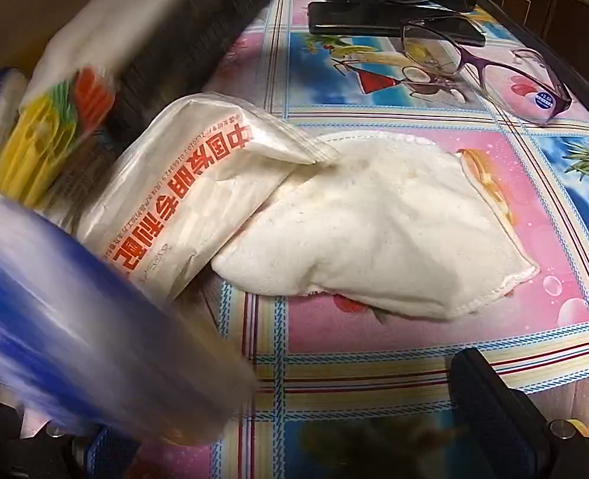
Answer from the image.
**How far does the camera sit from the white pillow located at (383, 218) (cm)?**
roughly 12.9cm

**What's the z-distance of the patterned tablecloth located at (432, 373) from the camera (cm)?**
roughly 11.2cm

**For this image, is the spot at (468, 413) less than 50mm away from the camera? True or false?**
false

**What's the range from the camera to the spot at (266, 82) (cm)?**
roughly 22.6cm

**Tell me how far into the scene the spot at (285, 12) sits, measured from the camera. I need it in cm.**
roughly 32.0cm

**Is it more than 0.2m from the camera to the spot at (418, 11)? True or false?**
true

